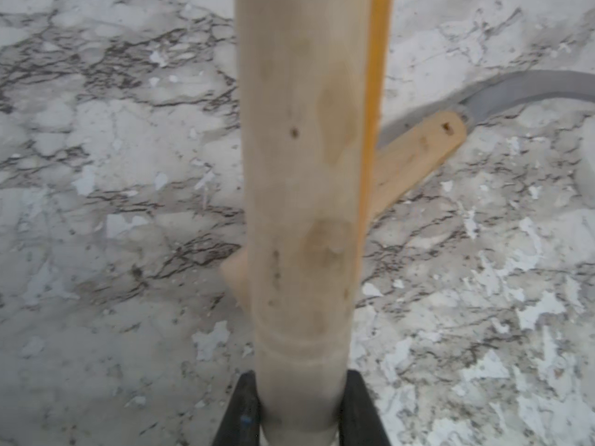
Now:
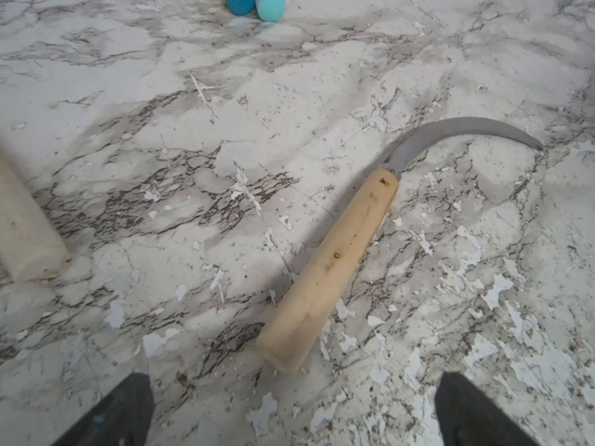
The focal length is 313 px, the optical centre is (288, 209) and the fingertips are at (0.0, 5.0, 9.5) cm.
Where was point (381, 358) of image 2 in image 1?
[363, 333]
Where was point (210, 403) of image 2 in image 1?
[159, 308]
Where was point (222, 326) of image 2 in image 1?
[195, 234]
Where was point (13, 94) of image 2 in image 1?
out of view
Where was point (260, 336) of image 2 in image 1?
[226, 260]
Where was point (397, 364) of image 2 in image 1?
[379, 346]
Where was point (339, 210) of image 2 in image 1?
[375, 147]
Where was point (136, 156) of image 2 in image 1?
[153, 4]
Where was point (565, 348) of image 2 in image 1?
out of view
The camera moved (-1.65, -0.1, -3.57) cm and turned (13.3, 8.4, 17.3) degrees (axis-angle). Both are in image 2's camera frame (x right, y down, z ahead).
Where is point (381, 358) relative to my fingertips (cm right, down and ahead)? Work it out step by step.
Same point in image 1: (363, 333)
Lens distortion: small
With the camera's turn undone = (363, 333) rotated by (-13.3, -8.4, -17.3) degrees = (370, 395)
Disparity in y = 395 - 358 = 37 px
Pixels from centre = 395 - 209 = 186 px
Depth = (focal length * move down - pixels from centre * move ahead) / disparity = (313 * (-0.1) - 186 * (-3.57)) / 37 = (-31.3 - (-664.02)) / 37 = 632.72 / 37 = 17.1 cm
Right of the camera ≈ 5.1 cm
Down from the camera ≈ 7.7 cm
Offset = (right, down, depth) - fingertips = (5.1, 7.7, 17.1) - (0.0, 5.0, 9.5) = (5.1, 2.7, 7.6) cm
Is that point where the fingertips would close? no
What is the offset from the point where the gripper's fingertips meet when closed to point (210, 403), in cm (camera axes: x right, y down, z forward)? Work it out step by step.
Same point in image 1: (159, 308)
Lens distortion: small
With the camera's turn undone = (159, 308) rotated by (-13.3, -8.4, -17.3) degrees = (137, 458)
Disparity in x = 137 - 210 = -73 px
Pixels from centre = 137 - 288 = -151 px
Depth = (focal length * move right - pixels from centre * move ahead) / disparity = (313 * (-1.65) - (-151) * (-3.57)) / (-73) = (-516.45 - 539.07) / (-73) = -1055.52 / (-73) = 14.5 cm
Right of the camera ≈ -3.6 cm
Down from the camera ≈ 8.4 cm
Offset = (right, down, depth) - fingertips = (-3.6, 8.4, 14.5) - (0.0, 5.0, 9.5) = (-3.6, 3.4, 5.0) cm
Is that point where the fingertips would close? no
